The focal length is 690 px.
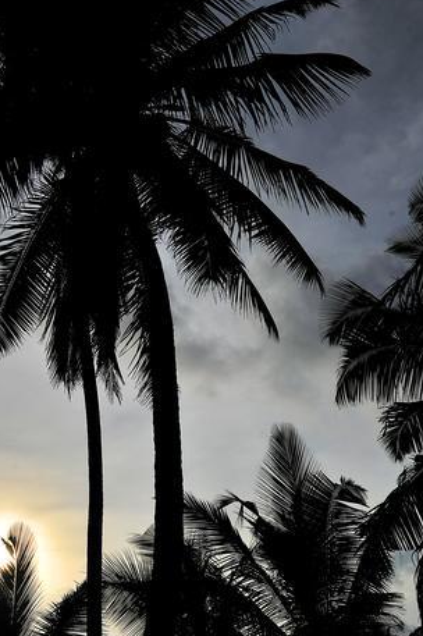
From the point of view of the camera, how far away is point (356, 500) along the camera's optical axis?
12.5 m

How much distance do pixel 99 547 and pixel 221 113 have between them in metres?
6.92

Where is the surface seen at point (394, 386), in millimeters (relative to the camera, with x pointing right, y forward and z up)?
(2943, 11078, -1103)

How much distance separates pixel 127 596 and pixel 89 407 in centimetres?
573

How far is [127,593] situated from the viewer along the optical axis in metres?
14.9

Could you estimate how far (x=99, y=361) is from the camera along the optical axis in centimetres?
1074

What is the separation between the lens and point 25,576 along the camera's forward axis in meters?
11.7

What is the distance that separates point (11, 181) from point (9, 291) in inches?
76.4

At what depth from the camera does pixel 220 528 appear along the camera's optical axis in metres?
12.8

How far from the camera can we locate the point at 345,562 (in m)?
12.4

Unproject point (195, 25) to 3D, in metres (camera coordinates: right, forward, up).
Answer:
(-0.22, 9.69, 3.97)

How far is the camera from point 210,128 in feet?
32.1

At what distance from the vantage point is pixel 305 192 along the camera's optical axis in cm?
1001

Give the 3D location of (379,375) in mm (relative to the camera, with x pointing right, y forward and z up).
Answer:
(2738, 11260, -938)

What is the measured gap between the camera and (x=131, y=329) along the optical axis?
10087mm
